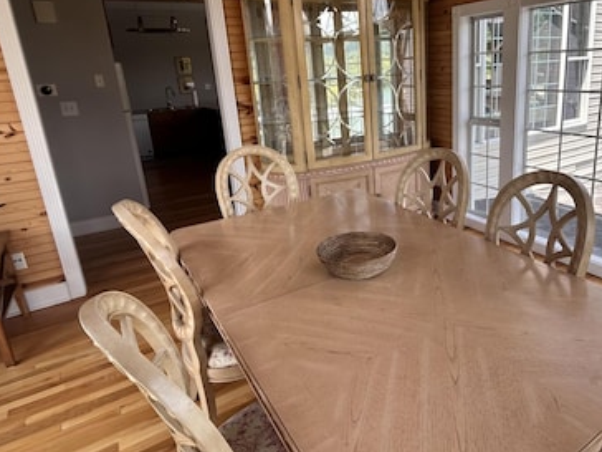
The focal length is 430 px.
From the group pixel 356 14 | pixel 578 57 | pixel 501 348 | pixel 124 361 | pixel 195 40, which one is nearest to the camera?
pixel 124 361

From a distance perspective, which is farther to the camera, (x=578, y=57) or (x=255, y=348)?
(x=578, y=57)

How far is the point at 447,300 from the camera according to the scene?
119cm

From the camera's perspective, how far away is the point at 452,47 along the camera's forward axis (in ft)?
10.3

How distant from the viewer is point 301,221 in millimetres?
1952

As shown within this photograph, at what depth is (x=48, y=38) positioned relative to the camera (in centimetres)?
386

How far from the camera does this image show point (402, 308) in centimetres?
118

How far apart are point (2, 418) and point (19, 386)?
0.21 m

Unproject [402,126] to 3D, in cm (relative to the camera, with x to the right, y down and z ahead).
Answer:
(84, -80, 326)

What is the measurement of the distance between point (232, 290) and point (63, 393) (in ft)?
4.45

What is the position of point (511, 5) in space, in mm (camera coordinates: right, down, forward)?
(1421, -1478, 2533)

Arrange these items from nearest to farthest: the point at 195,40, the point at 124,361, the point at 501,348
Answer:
the point at 124,361
the point at 501,348
the point at 195,40

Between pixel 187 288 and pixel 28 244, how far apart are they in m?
2.05

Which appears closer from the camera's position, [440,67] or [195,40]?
[440,67]

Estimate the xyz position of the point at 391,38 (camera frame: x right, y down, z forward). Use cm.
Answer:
(69, -141, 302)

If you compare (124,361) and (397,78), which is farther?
(397,78)

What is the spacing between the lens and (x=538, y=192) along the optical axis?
321 centimetres

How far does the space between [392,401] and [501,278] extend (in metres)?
0.61

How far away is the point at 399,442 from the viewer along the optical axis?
780 millimetres

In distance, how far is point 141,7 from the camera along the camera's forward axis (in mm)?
7912

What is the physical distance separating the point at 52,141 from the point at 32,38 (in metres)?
0.84

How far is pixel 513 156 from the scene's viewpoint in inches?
114

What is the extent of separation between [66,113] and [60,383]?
2.57 metres
